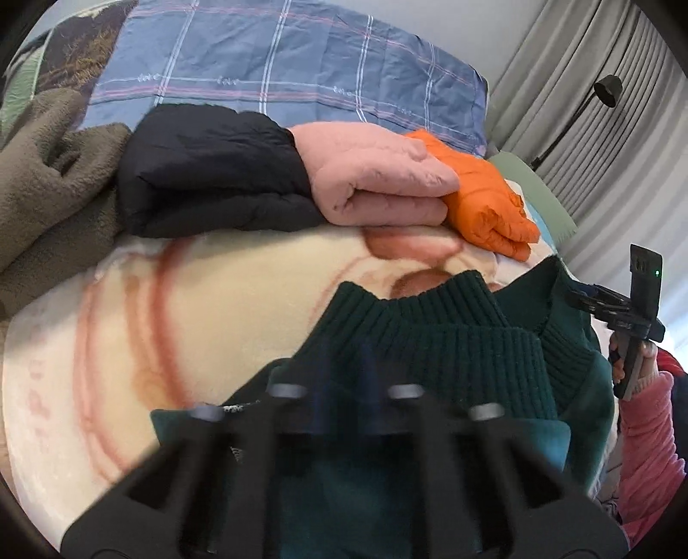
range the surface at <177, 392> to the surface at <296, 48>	90.2 centimeters
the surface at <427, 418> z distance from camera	6.8 centimeters
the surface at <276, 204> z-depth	24.2 centimeters
